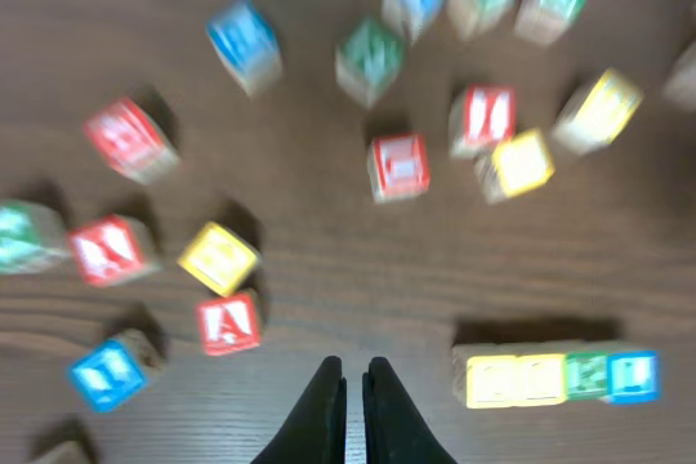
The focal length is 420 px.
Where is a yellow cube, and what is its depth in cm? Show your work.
Position in the image: (218, 259)
Edges: (195, 240), (244, 278)
Span in pixels = sqrt((244 - 195)^2 + (278 - 240)^2) = 62 px
Physical span ≈ 3.5 cm
Depth = focal length * physical span / span in pixels = 420 * 3.5 / 62 = 23.7 cm
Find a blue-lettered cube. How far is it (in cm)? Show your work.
Position in the image: (119, 369)
Edges: (100, 347), (134, 394)
Span in pixels = sqrt((134 - 100)^2 + (394 - 347)^2) = 58 px
Physical span ≈ 3.2 cm
Depth = focal length * physical span / span in pixels = 420 * 3.2 / 58 = 23.2 cm
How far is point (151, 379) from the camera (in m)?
0.26
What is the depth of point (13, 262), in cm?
22.5
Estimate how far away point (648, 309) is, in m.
0.29
